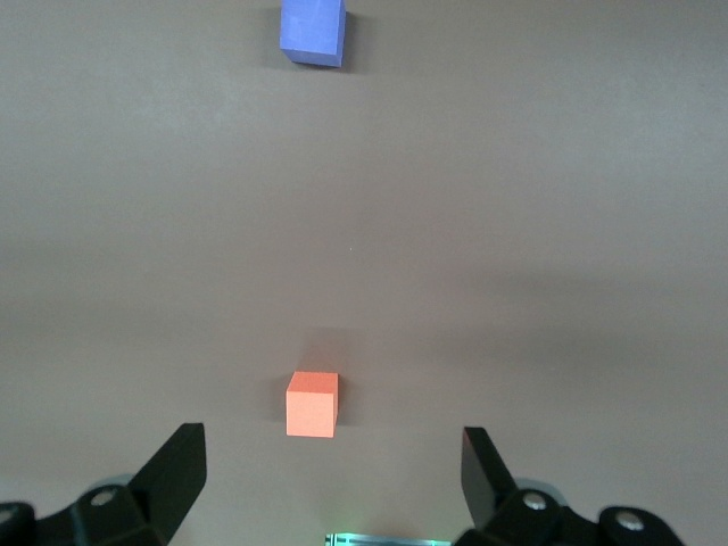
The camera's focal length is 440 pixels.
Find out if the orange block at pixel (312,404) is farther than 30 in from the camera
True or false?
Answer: False
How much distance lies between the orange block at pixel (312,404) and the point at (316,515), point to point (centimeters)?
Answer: Around 23.3 cm
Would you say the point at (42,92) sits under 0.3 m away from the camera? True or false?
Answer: False
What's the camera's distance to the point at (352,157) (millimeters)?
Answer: Around 535 mm
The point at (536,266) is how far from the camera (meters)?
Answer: Around 0.565 m
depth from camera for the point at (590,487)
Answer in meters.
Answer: Around 0.649 m
